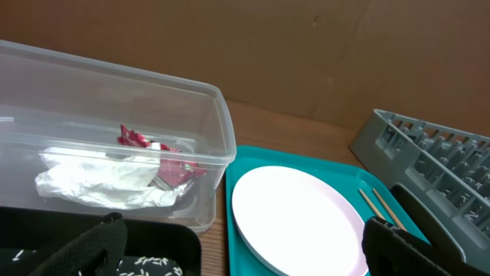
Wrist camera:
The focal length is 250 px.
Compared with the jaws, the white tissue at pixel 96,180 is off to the left.
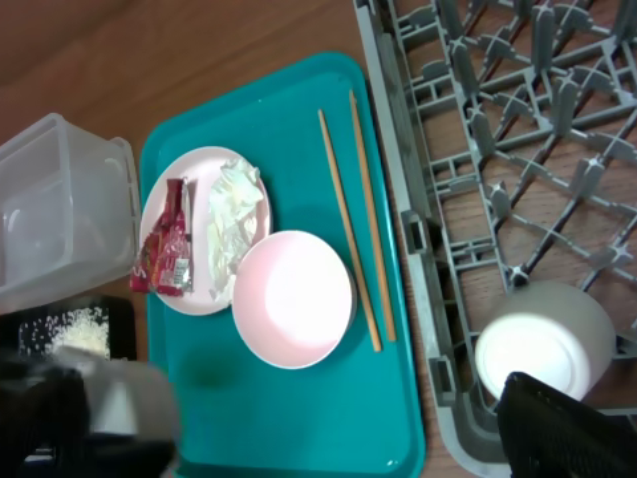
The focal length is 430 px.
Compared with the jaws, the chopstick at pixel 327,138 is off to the right.
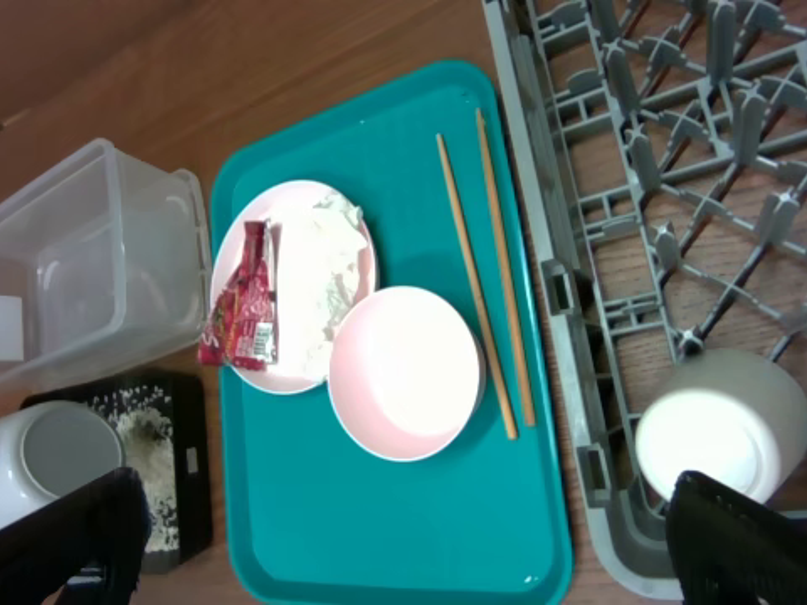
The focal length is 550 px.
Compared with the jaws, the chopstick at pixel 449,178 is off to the right.
